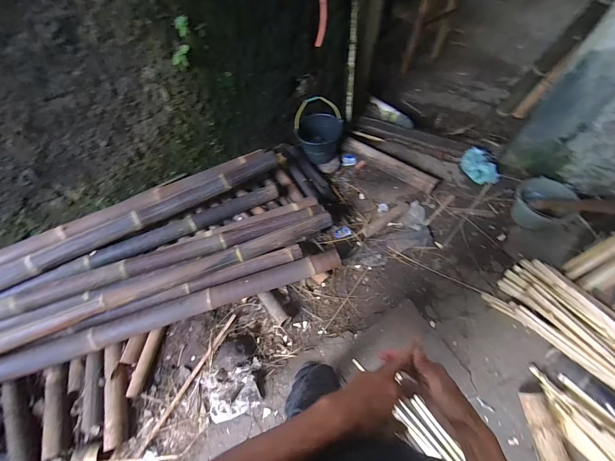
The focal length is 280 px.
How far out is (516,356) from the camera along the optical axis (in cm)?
109.9

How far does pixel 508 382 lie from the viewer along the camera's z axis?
1.06 meters

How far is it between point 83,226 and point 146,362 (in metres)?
0.71

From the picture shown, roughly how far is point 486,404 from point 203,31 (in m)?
1.76

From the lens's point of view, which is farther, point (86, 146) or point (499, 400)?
point (86, 146)

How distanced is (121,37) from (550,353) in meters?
1.94

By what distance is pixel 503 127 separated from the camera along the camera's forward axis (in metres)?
1.88

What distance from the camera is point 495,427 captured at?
100.1 cm

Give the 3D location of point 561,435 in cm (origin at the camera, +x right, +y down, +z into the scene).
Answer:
(88.0, 71.0, 96.2)

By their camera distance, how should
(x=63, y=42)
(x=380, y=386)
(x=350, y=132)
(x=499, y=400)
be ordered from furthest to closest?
(x=350, y=132), (x=499, y=400), (x=63, y=42), (x=380, y=386)

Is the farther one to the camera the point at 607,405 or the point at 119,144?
the point at 119,144

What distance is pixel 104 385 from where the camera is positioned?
1117 mm

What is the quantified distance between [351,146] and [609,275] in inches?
51.59

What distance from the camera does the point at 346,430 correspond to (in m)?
0.32

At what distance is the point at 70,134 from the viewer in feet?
3.67

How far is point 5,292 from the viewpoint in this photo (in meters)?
1.13

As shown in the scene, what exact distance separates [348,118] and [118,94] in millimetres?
1171

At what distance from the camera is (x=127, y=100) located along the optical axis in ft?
3.70

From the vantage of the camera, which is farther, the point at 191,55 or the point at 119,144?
the point at 119,144

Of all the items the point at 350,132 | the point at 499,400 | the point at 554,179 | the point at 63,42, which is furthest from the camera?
the point at 350,132

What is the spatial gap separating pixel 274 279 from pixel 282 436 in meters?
0.95

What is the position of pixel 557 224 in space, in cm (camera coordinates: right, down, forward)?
(117.1, -2.8, 129.7)

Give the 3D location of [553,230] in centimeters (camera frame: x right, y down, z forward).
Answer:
(111.7, 0.2, 125.8)
